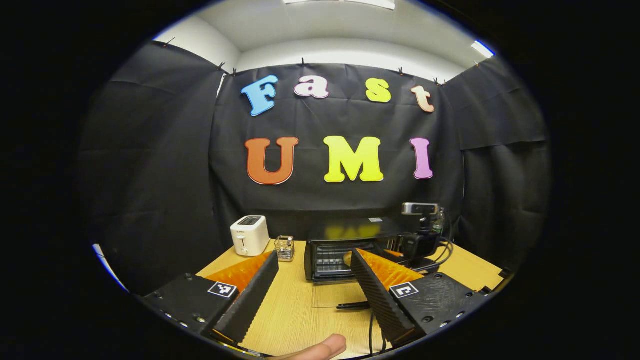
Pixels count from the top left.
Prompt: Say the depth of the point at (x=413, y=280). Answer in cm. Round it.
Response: 7 centimetres.

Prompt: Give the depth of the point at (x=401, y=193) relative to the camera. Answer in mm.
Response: 814 millimetres.

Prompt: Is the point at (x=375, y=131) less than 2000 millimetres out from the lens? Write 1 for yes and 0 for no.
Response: 1

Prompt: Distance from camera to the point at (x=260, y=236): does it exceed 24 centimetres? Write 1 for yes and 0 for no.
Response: 1

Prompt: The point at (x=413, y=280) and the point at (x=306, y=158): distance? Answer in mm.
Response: 812 millimetres.

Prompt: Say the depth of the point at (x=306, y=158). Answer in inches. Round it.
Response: 33 inches.

